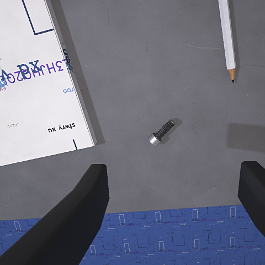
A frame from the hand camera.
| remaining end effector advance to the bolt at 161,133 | 0.10 metres |
